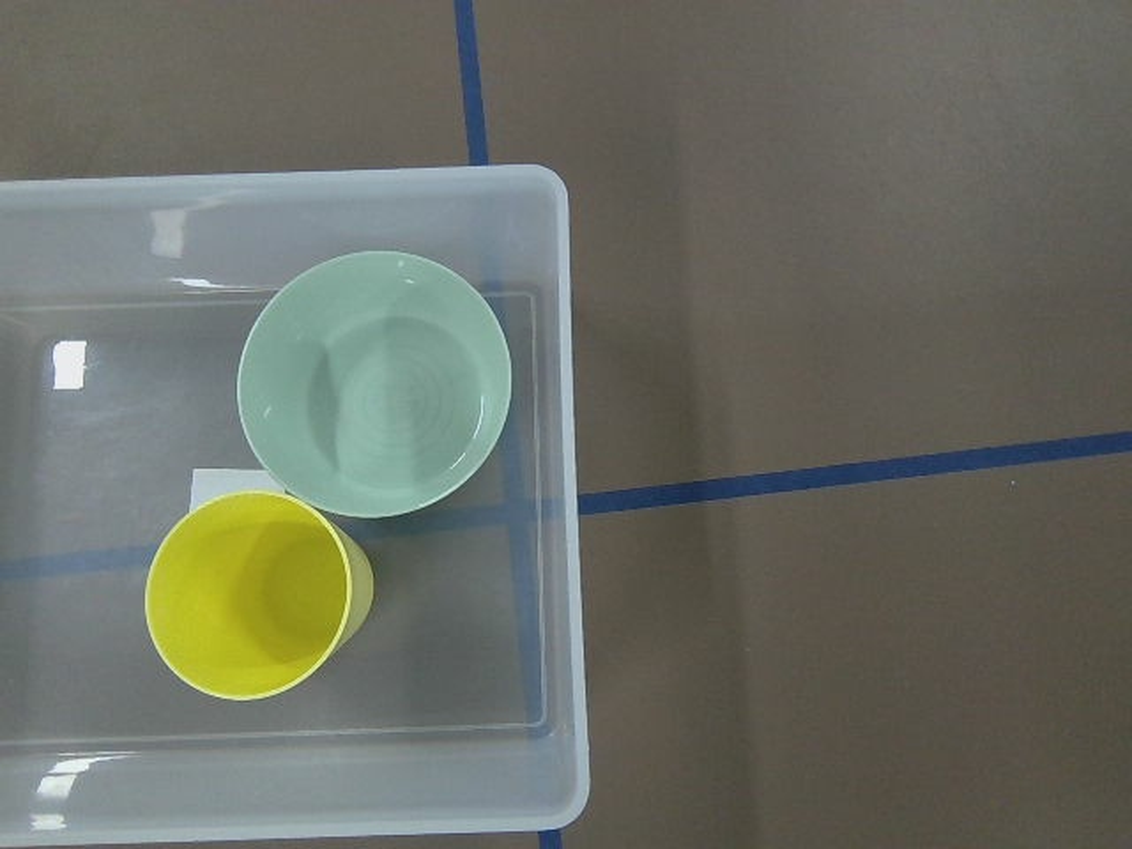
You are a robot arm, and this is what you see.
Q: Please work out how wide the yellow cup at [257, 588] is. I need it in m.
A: 0.092m
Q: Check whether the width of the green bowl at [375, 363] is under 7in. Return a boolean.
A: True
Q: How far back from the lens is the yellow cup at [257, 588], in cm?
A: 37.7cm
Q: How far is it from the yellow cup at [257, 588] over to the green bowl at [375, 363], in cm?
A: 11.9cm
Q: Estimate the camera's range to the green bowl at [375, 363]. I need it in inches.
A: 16.0in
